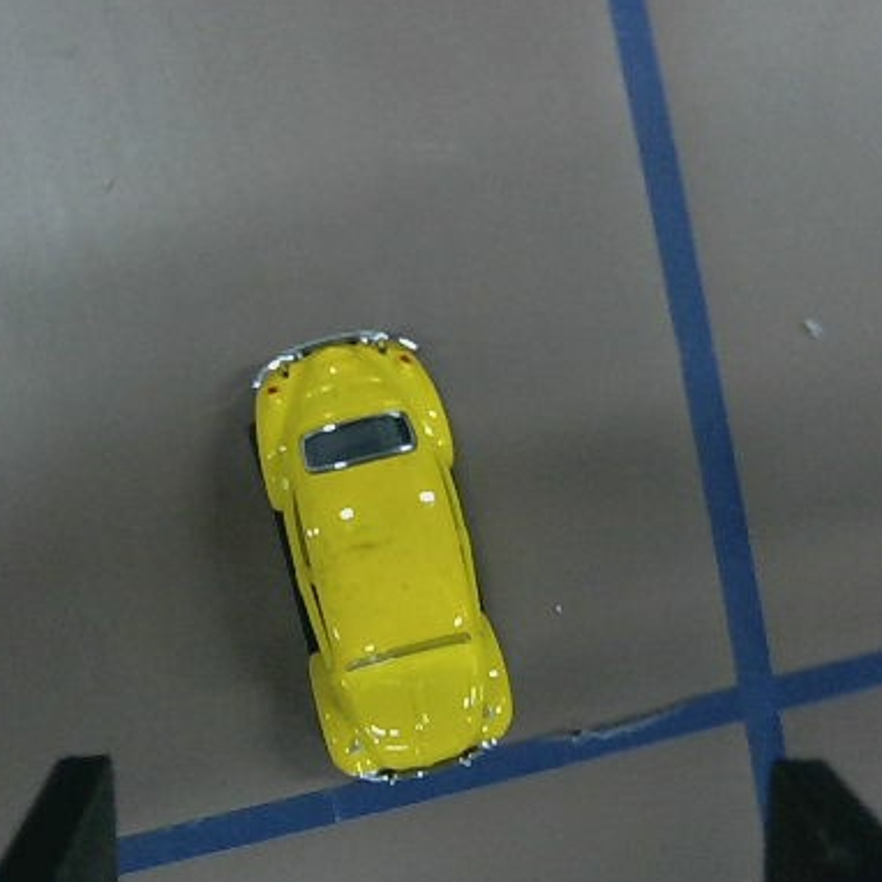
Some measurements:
- Give me the in-plane correction for aiming the gripper at the yellow beetle car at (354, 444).
A) left: 0.4 in / down: 1.6 in B) left: 0.4 in / up: 1.6 in
- B
